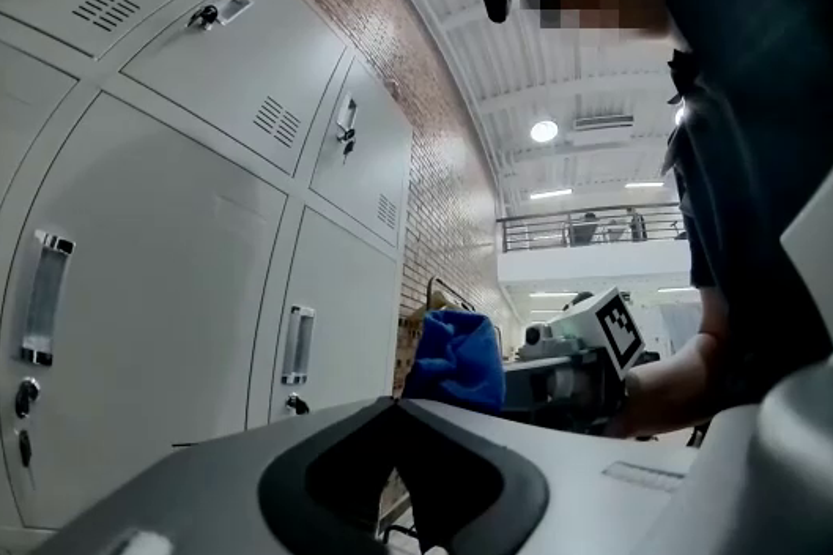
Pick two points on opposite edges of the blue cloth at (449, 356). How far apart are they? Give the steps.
True size ≈ 5.5 cm
Edges: (416, 350), (503, 367)
Apparent size = sqrt((503 - 416)^2 + (367 - 350)^2) = 89 px
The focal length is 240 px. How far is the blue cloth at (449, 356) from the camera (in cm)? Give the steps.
Depth = focal length * true size / apparent size = 240 * 5.5 / 89 = 14.8 cm
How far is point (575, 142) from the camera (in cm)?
373.9
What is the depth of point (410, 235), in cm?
159.7
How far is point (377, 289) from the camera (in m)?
0.47
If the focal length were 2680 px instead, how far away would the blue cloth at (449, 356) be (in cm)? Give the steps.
Depth = focal length * true size / apparent size = 2680 * 5.5 / 89 = 165.6 cm
